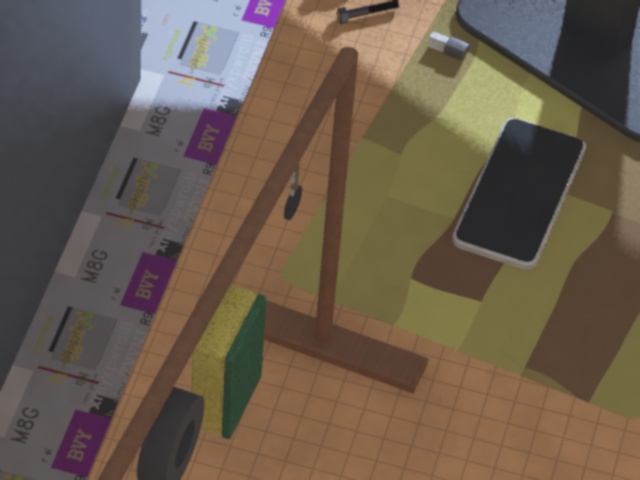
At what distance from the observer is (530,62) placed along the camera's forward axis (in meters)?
2.355

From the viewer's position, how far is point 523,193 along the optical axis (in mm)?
2267

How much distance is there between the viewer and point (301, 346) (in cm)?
215.7

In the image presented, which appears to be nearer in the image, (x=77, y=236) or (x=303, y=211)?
(x=303, y=211)

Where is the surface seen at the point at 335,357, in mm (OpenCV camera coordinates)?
(12, 88, 2151)

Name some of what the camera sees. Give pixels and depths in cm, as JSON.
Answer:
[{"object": "phone", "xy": [519, 193], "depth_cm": 226.7}, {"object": "sponge", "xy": [230, 360], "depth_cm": 177.6}]

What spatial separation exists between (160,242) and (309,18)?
0.712 metres

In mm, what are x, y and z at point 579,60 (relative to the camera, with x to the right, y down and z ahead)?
(214, -148, 2360)

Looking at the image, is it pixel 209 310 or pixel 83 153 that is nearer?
pixel 209 310

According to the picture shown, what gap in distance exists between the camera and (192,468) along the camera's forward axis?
2093mm

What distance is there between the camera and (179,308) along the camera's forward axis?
2.186m

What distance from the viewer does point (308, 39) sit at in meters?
2.372

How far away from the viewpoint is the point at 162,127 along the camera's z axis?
10.363 ft

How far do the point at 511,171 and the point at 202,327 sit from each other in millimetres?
574

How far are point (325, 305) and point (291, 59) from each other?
0.307 meters

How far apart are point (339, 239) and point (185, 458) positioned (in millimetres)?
335

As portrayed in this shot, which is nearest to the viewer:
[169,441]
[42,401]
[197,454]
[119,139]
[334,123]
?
[169,441]

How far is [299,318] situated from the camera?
2171mm
